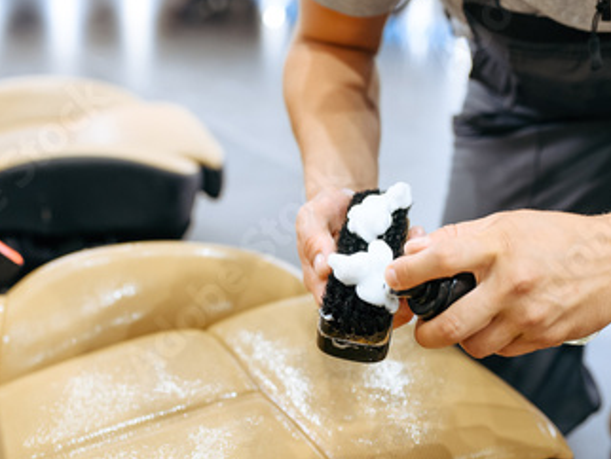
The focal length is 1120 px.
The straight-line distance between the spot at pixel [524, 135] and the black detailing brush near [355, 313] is forty-five centimetres.
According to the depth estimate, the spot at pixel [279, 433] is eighty-five centimetres from the camera.
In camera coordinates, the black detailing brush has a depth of seventy-seven centimetres.
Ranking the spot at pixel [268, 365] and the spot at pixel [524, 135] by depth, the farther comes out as the spot at pixel [524, 135].
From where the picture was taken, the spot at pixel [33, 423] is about eighty-six centimetres away.
